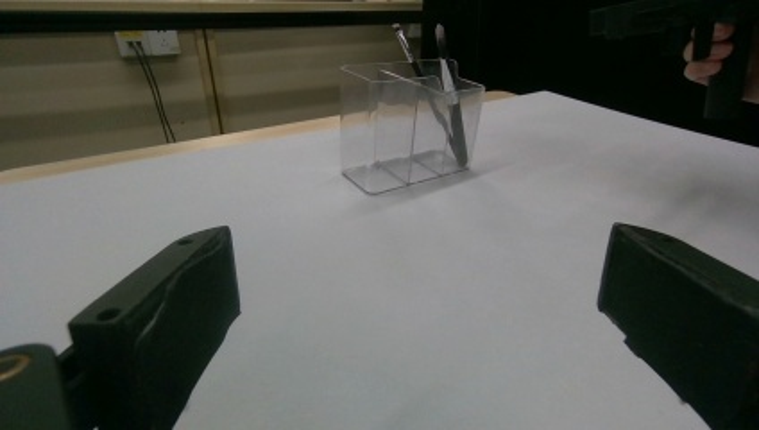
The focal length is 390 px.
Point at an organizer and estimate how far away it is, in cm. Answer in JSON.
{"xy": [409, 122], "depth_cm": 33.0}
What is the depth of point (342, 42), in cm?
160.9
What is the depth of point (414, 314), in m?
0.23
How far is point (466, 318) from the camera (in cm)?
23.0
